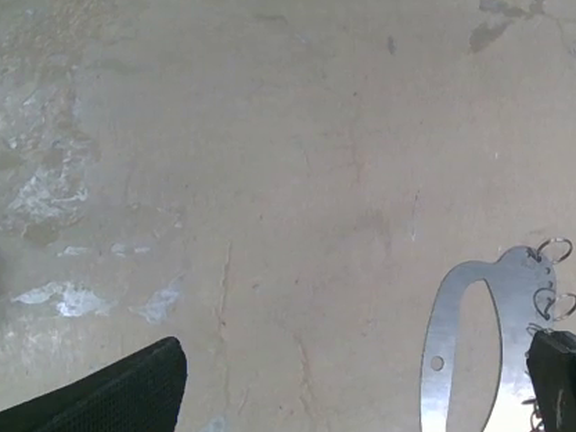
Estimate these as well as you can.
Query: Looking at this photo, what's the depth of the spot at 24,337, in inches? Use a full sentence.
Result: In this image, the depth of the spot at 24,337 is roughly 11.6 inches.
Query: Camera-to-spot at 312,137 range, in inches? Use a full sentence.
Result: From the lens, the spot at 312,137 is about 13.1 inches away.
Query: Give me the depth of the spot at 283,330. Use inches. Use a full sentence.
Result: The spot at 283,330 has a depth from the camera of 12.4 inches.
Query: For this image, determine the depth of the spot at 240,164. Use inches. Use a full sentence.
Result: The spot at 240,164 has a depth from the camera of 12.7 inches.
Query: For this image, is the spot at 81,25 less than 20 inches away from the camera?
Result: yes
